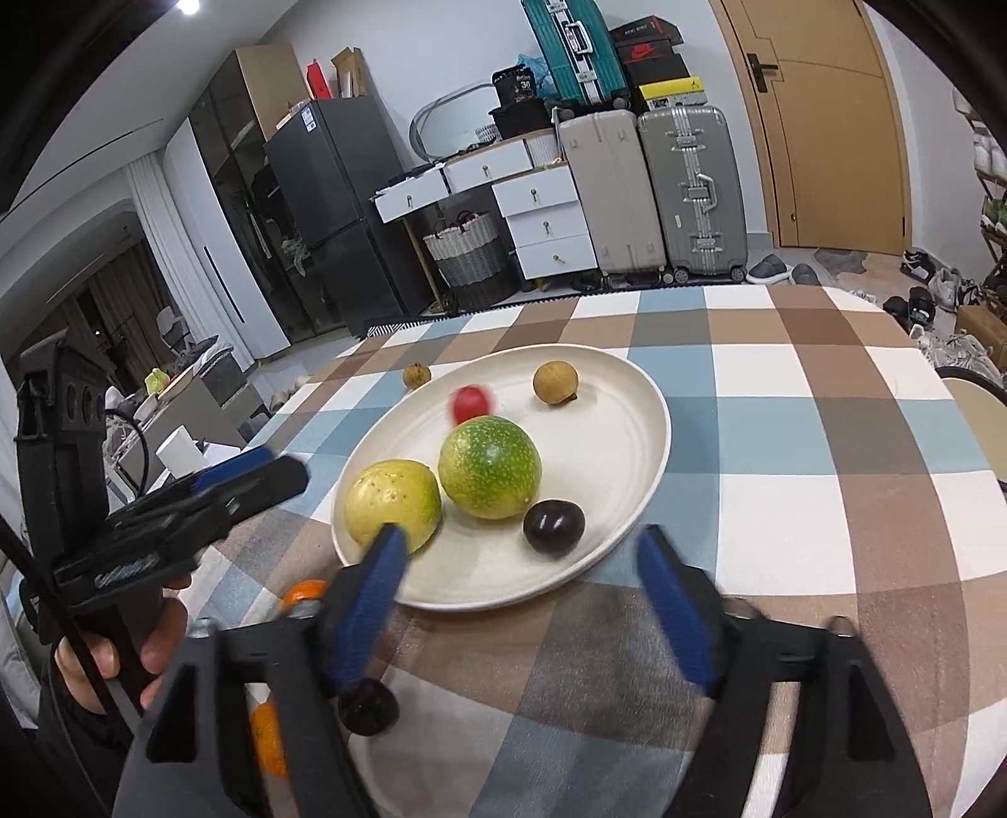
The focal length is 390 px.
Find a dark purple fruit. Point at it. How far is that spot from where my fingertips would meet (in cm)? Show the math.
Where the fingertips would meet: pixel (525, 542), depth: about 12.9 cm
Dark purple fruit: pixel (554, 523), depth: about 15.4 cm
Ahead = object depth - fingertip depth = 15.4 - 12.9 = 2.5 cm
Right of the fingertips: about 1.2 cm
Down from the fingertips: about -0.1 cm
Straight-line distance = sqrt(ahead^2 + right^2 + down^2) = sqrt(2.5^2 + 1.2^2 + (-0.1)^2) = 2.8 cm
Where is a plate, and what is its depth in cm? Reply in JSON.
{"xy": [606, 444], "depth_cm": 21.0}
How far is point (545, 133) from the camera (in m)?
1.196
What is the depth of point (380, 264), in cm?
178.0
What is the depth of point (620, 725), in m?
0.105
